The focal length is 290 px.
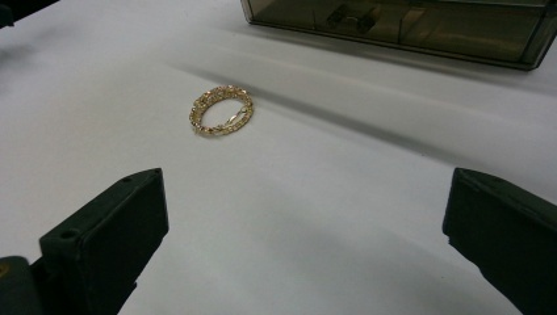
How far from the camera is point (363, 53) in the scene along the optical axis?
21.5 cm

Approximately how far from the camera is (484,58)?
180 mm

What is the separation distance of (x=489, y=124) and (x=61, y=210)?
0.256 metres

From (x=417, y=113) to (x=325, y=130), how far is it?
0.054 metres

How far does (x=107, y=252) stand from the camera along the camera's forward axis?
0.209 feet

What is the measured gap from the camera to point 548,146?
0.137 meters

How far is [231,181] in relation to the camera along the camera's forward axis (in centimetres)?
16.3

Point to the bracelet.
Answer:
[221, 108]

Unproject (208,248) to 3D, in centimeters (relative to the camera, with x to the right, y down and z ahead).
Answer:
(-3.4, 4.4, 14.0)

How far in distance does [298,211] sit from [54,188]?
170 mm

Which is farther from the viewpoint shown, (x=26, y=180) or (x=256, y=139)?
(x=26, y=180)

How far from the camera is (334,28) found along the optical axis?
9.03 inches

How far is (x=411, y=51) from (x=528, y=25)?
0.063 metres

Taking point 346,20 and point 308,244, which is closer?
point 308,244

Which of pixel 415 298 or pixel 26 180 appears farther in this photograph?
pixel 26 180

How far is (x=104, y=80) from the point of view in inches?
10.92

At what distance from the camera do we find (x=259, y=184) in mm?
158

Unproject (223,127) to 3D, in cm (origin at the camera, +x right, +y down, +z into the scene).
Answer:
(-3.5, -2.0, 19.0)
